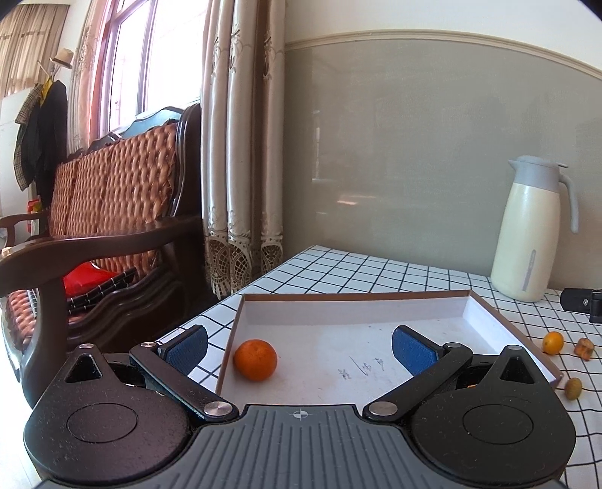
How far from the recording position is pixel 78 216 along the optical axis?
1055 millimetres

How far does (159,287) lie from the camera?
0.700 m

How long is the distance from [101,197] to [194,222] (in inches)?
23.66

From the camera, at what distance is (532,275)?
0.394 metres

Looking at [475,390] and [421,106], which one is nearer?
[475,390]

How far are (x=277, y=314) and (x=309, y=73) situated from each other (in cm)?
61.7

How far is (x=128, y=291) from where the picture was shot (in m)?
0.632

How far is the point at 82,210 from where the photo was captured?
1.033 meters

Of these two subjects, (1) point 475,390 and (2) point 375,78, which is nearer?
(1) point 475,390

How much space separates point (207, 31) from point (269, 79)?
27.6 centimetres

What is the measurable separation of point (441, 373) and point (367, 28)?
0.773 meters

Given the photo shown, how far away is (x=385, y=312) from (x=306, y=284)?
0.168 m

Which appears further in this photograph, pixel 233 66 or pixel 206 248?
pixel 206 248

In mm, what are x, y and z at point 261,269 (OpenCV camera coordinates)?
(-104, 25, 742)

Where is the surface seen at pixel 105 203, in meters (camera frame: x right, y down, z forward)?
(-0.770, -0.221, 0.901)

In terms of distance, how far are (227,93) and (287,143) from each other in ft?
0.690

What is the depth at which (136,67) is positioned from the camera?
3.394 ft

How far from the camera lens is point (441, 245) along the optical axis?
23.49 inches

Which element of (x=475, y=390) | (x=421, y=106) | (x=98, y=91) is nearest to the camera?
(x=475, y=390)

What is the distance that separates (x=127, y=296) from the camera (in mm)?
624

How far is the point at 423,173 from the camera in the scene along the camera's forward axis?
57.6 centimetres

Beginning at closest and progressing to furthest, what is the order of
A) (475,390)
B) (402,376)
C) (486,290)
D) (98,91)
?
(475,390) → (402,376) → (486,290) → (98,91)

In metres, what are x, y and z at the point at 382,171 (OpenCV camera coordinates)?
(0.190, -0.206, 0.618)
